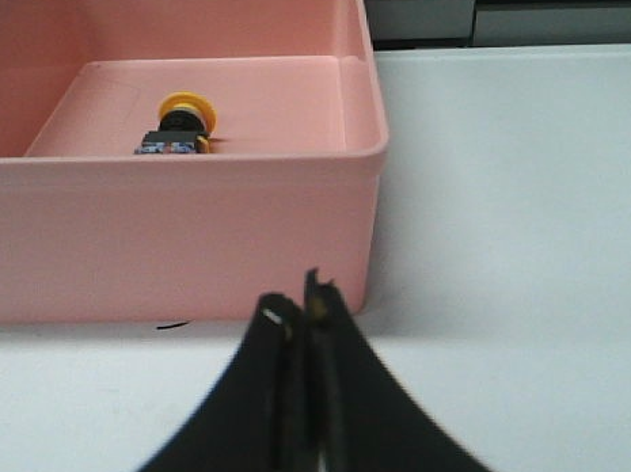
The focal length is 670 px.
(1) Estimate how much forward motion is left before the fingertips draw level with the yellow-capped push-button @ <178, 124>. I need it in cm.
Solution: 30.8 cm
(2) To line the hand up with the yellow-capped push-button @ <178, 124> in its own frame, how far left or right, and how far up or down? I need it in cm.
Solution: 7.6 cm to the left / 5.7 cm down
